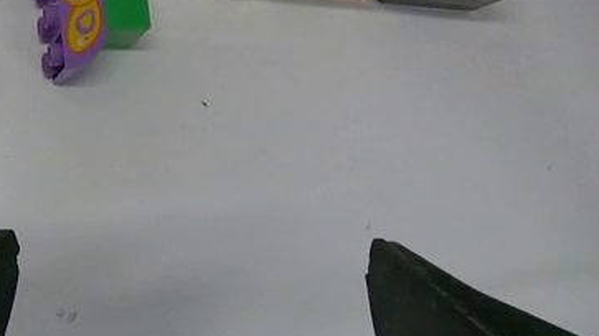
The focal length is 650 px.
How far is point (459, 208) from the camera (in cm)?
37.2
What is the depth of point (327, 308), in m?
0.33
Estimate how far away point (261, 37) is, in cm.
32.9
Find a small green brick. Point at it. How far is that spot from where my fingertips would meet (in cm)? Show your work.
Where the fingertips would meet: at (188, 251), depth ≈ 14.9 cm
Small green brick: at (127, 17), depth ≈ 26.9 cm
Forward = object depth - fingertip depth = 26.9 - 14.9 = 12.0 cm
Right of the fingertips ≈ -3.0 cm
Down from the fingertips ≈ -8.4 cm
Straight-line distance = √(forward² + right² + down²) = √(12.0² + (-3.0)² + (-8.4)²) = 15.0 cm
